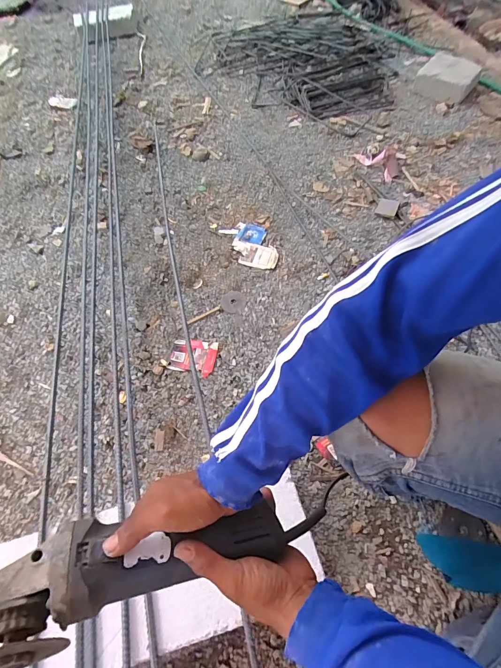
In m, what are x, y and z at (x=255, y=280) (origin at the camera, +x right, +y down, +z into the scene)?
(0.013, -0.143, 0.907)

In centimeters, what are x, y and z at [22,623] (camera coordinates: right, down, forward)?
(-17.7, 22.5, 26.2)

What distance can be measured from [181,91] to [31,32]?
91.9cm

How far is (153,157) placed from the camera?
1160 mm

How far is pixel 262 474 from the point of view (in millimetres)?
311

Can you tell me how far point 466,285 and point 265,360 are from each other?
0.588 metres

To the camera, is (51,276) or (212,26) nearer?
(51,276)

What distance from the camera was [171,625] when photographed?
45.9 cm

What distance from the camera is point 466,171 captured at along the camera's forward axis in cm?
113.6

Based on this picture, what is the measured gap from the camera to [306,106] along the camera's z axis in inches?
51.83

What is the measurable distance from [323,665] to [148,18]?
2.196 meters

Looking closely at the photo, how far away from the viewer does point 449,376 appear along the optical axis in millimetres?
314

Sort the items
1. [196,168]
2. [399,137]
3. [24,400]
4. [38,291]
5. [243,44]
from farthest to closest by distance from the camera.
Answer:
[243,44]
[399,137]
[196,168]
[38,291]
[24,400]

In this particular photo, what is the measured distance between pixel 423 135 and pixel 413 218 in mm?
498

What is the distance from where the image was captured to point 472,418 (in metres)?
0.302

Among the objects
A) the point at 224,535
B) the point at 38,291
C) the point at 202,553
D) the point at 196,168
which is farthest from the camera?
the point at 196,168

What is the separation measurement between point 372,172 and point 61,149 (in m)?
1.093

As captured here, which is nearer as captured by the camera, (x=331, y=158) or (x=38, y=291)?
(x=38, y=291)

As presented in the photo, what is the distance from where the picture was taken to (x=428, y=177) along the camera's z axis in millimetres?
1138

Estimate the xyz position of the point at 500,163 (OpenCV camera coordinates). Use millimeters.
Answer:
(868, -593, 1171)

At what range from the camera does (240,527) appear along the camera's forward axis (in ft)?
1.102

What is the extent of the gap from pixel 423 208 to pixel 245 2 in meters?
1.404

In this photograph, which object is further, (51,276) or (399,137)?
(399,137)
